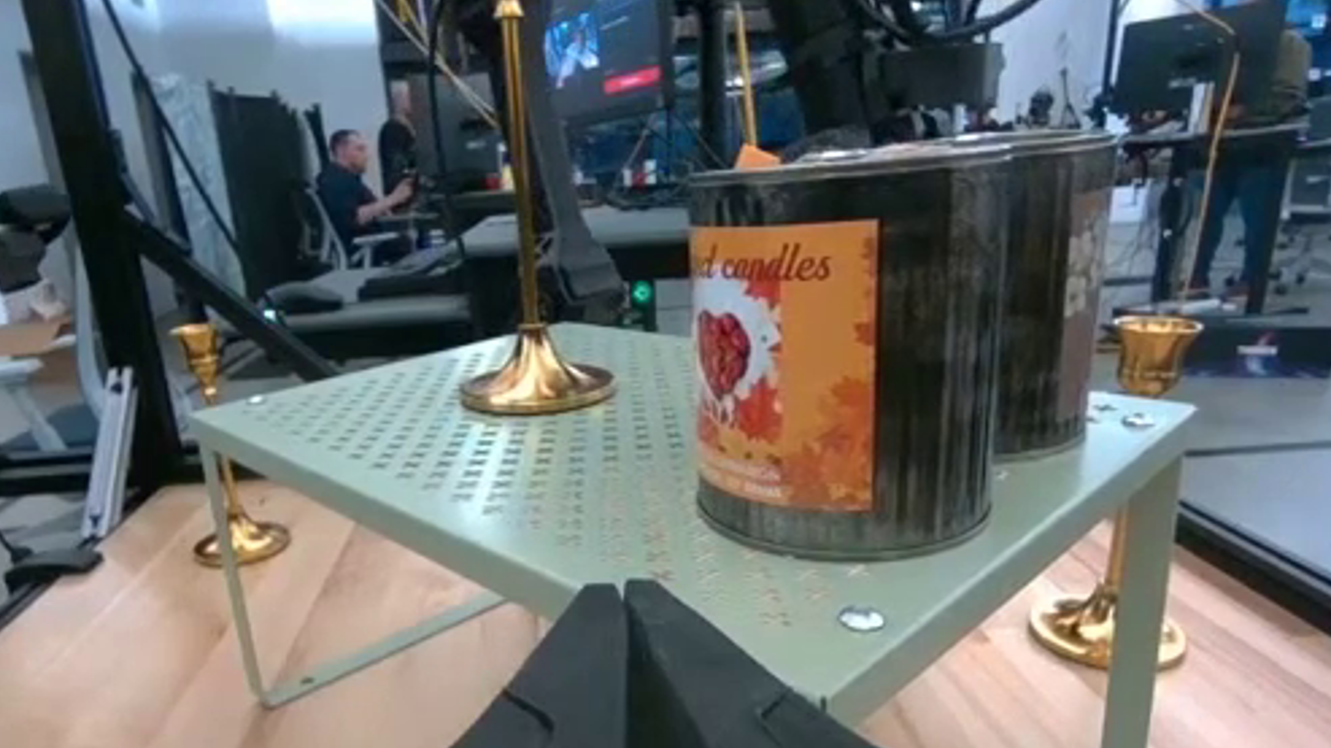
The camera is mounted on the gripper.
- In the photo, is the orange label seen at (781, 276) further right or further left than the gold candle stick holder seen at (1070, 622)? Answer in JSON.
- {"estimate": "left"}
- Is the gold candle stick holder seen at (1070, 622) farther from the camera or closer to it than the orange label seen at (781, 276)? Answer in JSON.
- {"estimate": "farther"}
- Is the orange label seen at (781, 276) too wide to fit between the fingers when they open to 0.03 m? Answer in JSON.
- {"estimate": true}
- If you start at the gold candle stick holder seen at (1070, 622) and move toward the orange label seen at (781, 276) in the picture, do you go down or up? Answer in JSON.
- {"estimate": "up"}
